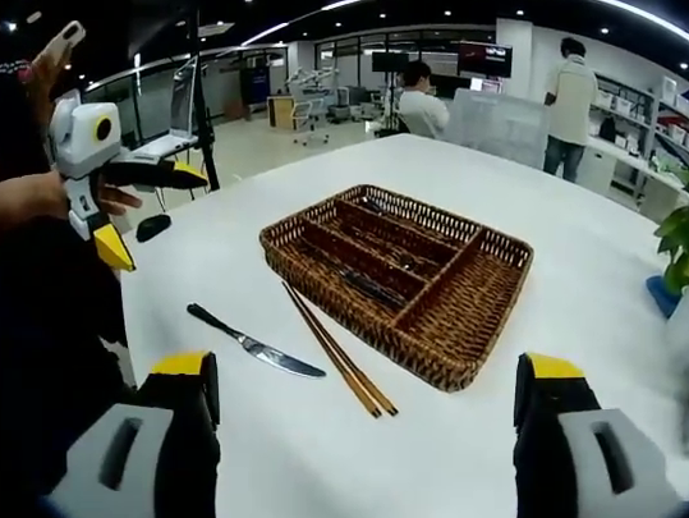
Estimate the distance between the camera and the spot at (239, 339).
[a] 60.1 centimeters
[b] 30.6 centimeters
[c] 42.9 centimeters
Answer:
b
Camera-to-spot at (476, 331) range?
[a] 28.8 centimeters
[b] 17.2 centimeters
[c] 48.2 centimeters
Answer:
a
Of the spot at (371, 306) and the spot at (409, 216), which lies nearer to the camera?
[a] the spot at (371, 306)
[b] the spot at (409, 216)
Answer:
a
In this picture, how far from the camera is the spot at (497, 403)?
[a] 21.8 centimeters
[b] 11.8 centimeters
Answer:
a
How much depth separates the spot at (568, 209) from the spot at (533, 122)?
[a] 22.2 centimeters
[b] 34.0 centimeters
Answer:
a
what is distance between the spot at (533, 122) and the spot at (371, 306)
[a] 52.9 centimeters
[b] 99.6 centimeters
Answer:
b
